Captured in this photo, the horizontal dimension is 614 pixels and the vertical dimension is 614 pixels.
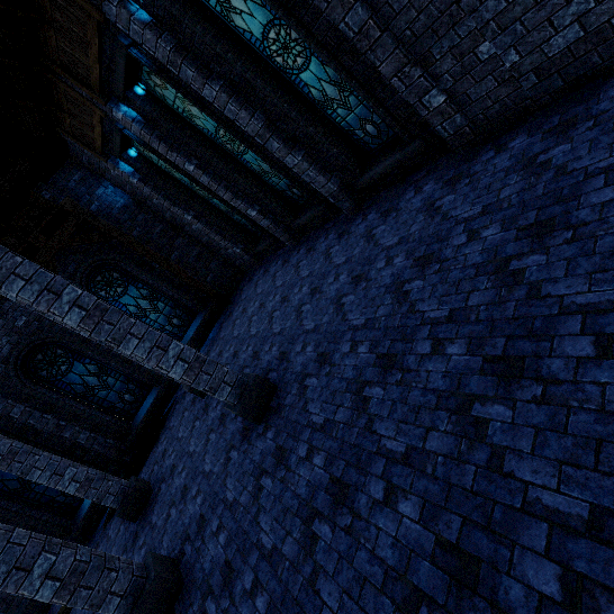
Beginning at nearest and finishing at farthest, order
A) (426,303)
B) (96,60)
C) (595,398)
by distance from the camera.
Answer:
(595,398) < (426,303) < (96,60)

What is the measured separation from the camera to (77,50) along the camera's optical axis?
23.4ft

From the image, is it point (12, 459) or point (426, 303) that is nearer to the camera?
point (426, 303)

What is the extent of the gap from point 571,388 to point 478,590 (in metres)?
1.47

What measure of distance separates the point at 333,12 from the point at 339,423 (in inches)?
204

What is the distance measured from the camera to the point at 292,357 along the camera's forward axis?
6.57 metres

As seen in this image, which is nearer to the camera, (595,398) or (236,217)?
(595,398)

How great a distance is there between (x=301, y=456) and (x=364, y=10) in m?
5.65

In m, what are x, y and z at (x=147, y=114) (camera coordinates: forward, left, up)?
(8.43, 3.80, 4.62)

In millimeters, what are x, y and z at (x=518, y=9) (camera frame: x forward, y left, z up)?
(3697, -2275, 3196)

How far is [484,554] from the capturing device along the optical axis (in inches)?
97.1

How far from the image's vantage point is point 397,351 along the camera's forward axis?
428 centimetres

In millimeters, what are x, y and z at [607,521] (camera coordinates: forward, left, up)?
(2051, -1681, -1191)

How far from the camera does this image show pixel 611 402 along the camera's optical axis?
2.31 meters

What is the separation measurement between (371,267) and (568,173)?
2939mm

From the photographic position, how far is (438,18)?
4075 mm

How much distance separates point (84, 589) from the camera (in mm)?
4906

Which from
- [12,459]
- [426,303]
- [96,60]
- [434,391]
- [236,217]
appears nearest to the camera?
[434,391]

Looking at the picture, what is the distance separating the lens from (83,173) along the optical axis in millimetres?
12104

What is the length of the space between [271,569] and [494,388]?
312 cm

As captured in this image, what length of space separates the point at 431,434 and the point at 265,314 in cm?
645

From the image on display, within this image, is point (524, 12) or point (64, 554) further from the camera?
point (64, 554)

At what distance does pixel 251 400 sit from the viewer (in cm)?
611
